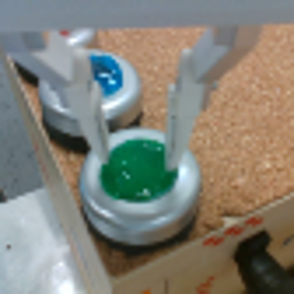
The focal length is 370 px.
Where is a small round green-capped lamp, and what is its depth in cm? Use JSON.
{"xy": [134, 197], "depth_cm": 18.4}
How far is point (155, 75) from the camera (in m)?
0.299
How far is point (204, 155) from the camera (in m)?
0.248
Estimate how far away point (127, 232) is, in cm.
18.7
